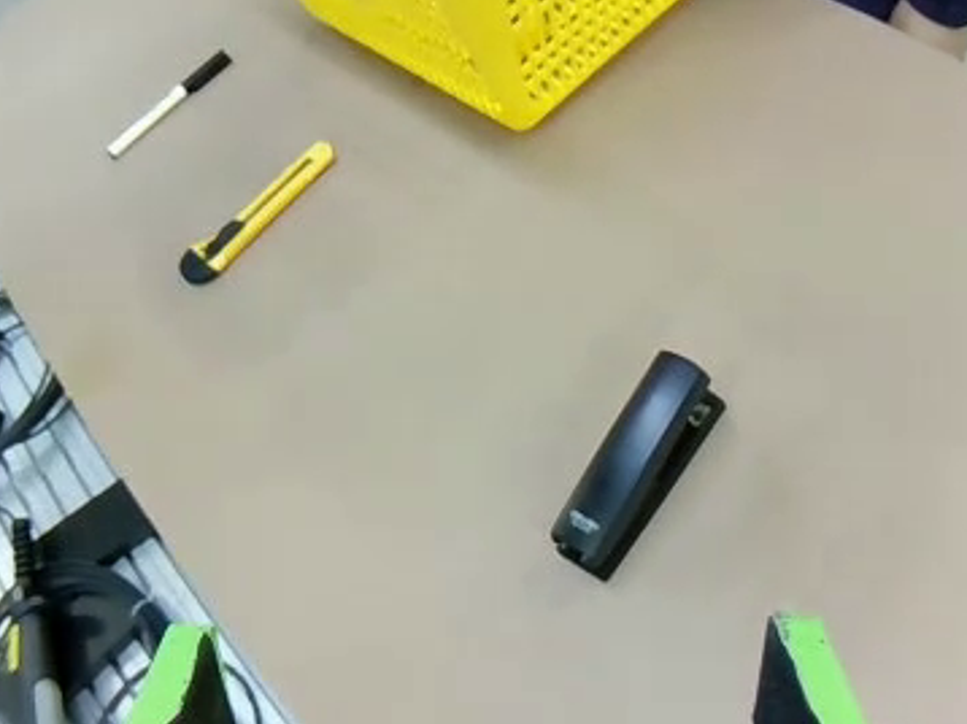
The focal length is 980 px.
**If you measured the black stapler at (638, 460) with a tape, what would you get along its longest side?**
Roughly 4.6 inches at its longest.

**Range to the black stapler at (638, 460)?**
Roughly 18.9 inches.

